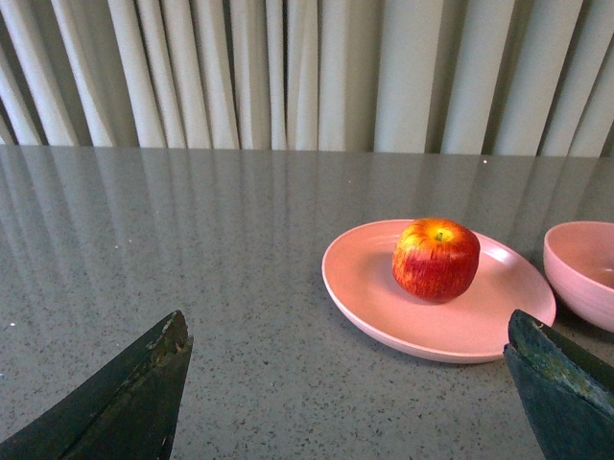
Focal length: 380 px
distance from camera to the wide pink plate near [365, 279]	36 centimeters
the red apple near [436, 259] camera depth	30 centimeters
point [75, 80] range from camera	70 centimeters
measured depth of point [216, 43]	64 centimeters
measured depth of point [114, 177]	61 centimeters
depth of point [426, 150]	75 centimeters
camera-to-point [47, 52] distance	67 centimeters
